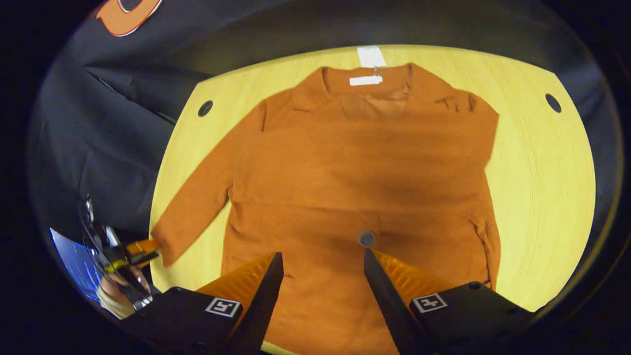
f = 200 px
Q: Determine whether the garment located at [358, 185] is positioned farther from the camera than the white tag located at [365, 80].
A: No.
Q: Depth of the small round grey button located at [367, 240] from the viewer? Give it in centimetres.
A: The small round grey button located at [367, 240] sits about 23.8 cm away.
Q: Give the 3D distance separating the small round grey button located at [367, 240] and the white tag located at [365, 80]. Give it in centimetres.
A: I'd say 29.9 cm.
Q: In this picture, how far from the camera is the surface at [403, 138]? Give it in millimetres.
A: Maybe 258 mm.
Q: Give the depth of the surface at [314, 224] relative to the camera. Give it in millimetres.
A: Looks like 271 mm.
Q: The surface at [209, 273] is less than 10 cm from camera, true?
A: No.
